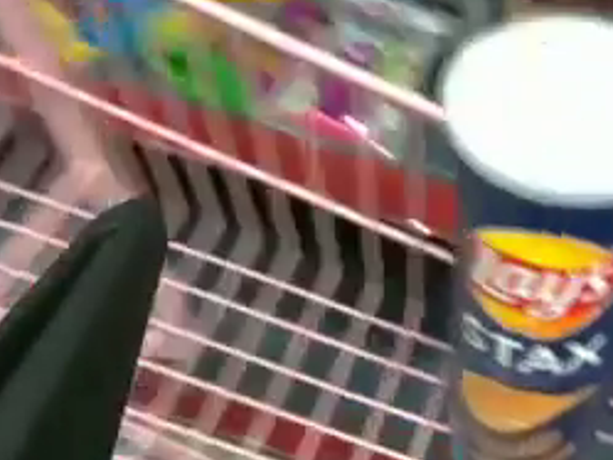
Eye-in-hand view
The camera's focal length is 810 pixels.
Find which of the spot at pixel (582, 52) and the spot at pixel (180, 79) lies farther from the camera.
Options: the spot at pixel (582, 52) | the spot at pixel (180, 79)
the spot at pixel (180, 79)
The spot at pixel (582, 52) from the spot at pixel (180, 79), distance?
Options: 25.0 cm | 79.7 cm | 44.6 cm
44.6 cm
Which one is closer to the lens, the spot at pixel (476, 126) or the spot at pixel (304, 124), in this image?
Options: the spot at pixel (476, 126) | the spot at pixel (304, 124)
the spot at pixel (476, 126)
